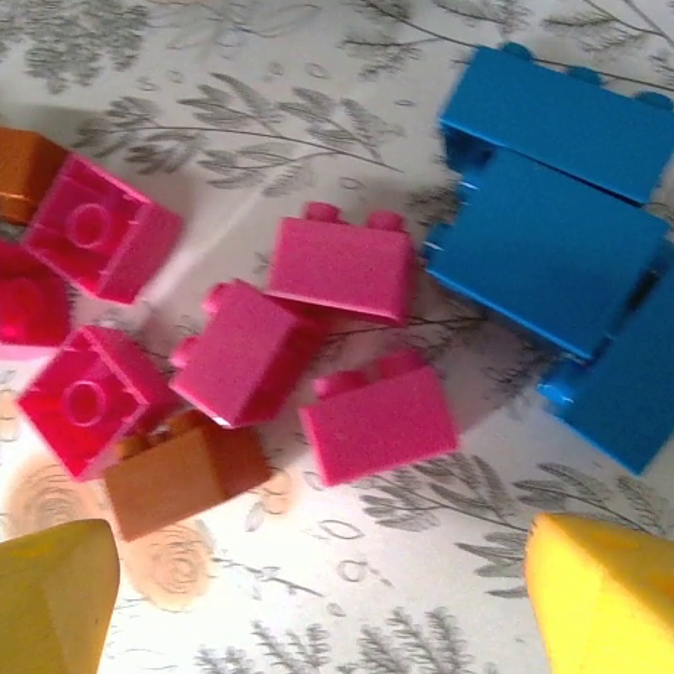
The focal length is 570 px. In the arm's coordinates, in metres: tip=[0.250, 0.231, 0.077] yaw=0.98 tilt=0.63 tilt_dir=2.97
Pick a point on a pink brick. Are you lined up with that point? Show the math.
Pink brick: at (377, 418)
Going straight down, the gripper lands at: (388, 490)
Error right in the picture ≈ 0.004 m
Error up in the picture ≈ 0.019 m
Picture right, in the arm's axes = (cos(yaw), sin(yaw)) = (cos(0.98), sin(0.98)) = (0.557, 0.830)
Picture up, in the arm's axes = (-sin(yaw), cos(yaw)) = (-0.830, 0.557)
Move = error right × picture right + error up × picture up = 0.004 × (0.557, 0.830) + 0.019 × (-0.830, 0.557) = (-0.014, 0.014) m
Target = tip + move = (0.250, 0.231) + (-0.014, 0.014) = (0.236, 0.245) m
Distance to move = √((-0.014)² + 0.014²) = 0.01980 m
Lined up (within 0.02 m)? 0.01980 < 0.02, so yes
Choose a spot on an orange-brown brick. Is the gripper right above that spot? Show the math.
Orange-brown brick: at (182, 476)
Going straight down, the gripper lands at: (388, 490)
Error right in the picture ≈ -0.044 m
Error up in the picture ≈ 0.007 m
Picture right, in the arm's axes = (cos(yaw), sin(yaw)) = (cos(0.98), sin(0.98)) = (0.557, 0.830)
Picture up, in the arm's axes = (-sin(yaw), cos(yaw)) = (-0.830, 0.557)
Move = error right × picture right + error up × picture up = -0.044 × (0.557, 0.830) + 0.007 × (-0.830, 0.557) = (-0.030, -0.033) m
Target = tip + move = (0.250, 0.231) + (-0.030, -0.033) = (0.220, 0.198) m
Distance to move = √((-0.030)² + (-0.033)²) = 0.045 m
Lined up (within 0.02 m)? 0.045 ≥ 0.02, so no
